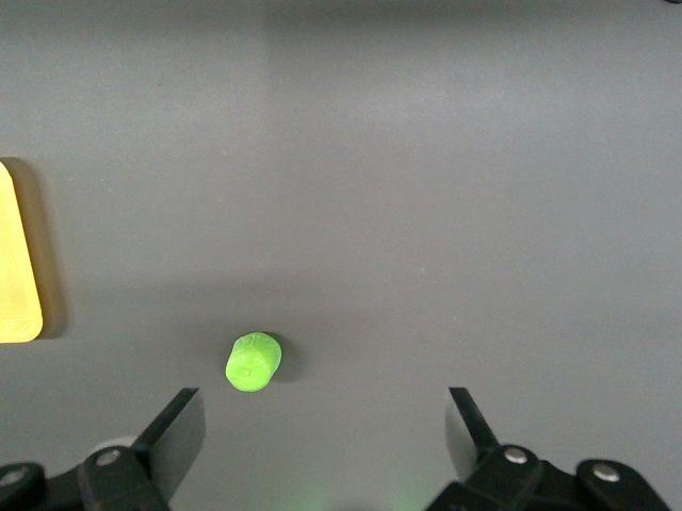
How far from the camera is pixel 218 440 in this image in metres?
0.65

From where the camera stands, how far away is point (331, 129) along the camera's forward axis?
534mm

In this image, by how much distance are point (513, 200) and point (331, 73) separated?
28.9 centimetres

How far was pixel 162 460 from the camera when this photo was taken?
4.68 inches

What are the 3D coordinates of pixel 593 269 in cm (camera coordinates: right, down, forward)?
(34.7, 1.8, 57.0)

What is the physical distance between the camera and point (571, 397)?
0.62 m

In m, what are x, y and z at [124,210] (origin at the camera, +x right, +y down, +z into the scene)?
(-0.304, -0.065, 0.567)

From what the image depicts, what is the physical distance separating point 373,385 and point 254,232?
288 millimetres

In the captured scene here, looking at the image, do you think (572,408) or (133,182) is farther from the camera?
(572,408)

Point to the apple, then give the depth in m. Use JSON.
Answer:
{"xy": [254, 363], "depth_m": 0.547}

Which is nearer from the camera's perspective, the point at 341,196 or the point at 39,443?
the point at 341,196

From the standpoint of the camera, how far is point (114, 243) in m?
0.58

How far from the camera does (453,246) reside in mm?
567

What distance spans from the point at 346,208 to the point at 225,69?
0.23m

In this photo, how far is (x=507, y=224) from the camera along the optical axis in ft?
1.83

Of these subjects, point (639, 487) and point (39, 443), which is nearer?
point (639, 487)

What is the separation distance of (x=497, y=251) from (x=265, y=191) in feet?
1.07

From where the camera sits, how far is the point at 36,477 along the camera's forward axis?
98 millimetres
